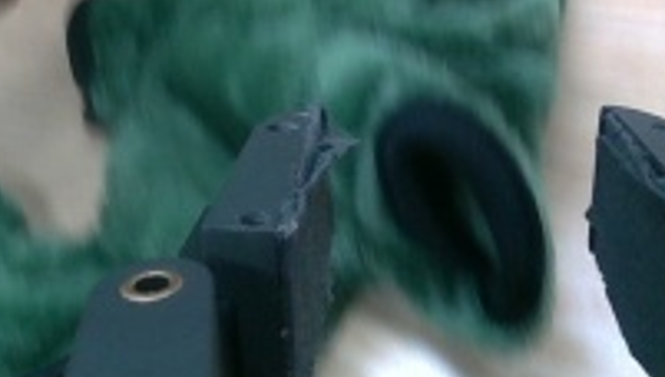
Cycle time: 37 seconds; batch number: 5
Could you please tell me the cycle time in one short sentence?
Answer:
The cycle time is 37 seconds.
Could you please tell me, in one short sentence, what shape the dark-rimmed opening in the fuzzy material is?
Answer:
The dark-rimmed opening is oval.
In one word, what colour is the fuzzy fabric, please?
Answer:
Green
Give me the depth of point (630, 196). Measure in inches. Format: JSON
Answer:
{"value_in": 3.4}
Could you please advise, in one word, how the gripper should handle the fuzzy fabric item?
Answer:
Gently
